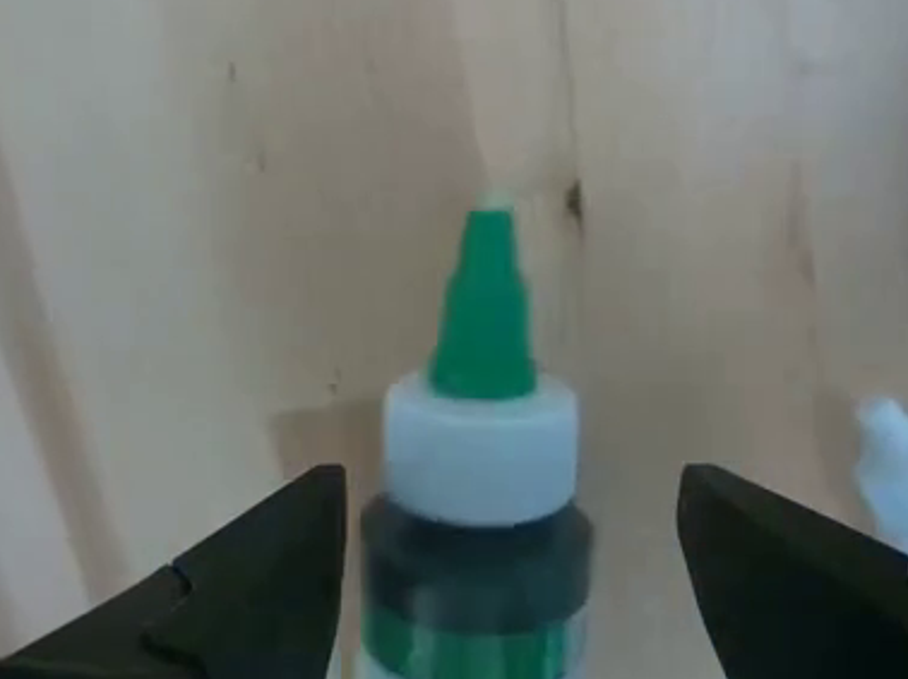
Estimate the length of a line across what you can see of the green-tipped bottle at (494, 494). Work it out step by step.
Real span ≈ 2.6 cm
Edges: (385, 494), (572, 494)
Span in pixels = 572 - 385 = 187 px
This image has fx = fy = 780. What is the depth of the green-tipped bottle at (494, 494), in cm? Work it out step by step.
Distance from the camera = focal length × real span / span in pixels = 780 × 2.6 / 187 = 10.8 cm
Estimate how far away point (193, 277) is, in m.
0.13
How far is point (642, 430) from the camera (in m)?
0.13
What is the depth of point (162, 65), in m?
0.12
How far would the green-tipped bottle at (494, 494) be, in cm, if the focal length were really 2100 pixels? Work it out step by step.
Distance from the camera = focal length × real span / span in pixels = 2100 × 2.6 / 187 = 29.2 cm
